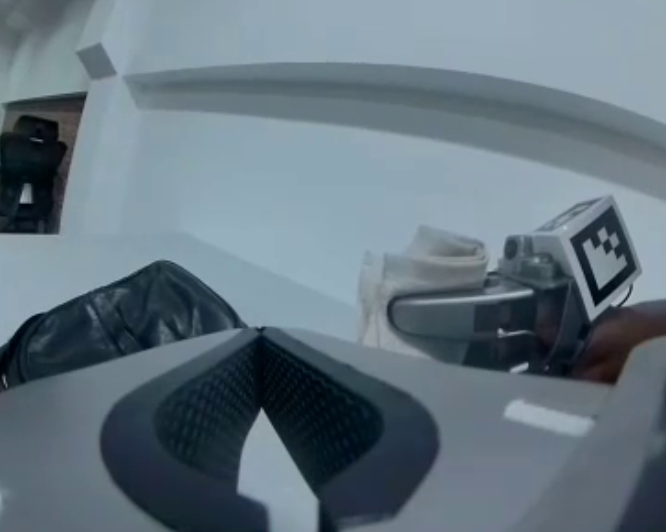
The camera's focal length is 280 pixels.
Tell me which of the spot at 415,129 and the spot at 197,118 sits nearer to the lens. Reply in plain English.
It's the spot at 415,129.
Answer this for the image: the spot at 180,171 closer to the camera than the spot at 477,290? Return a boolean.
False
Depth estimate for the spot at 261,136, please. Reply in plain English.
Its depth is about 96.5 cm.
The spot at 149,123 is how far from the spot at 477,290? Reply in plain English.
roughly 162.3 cm
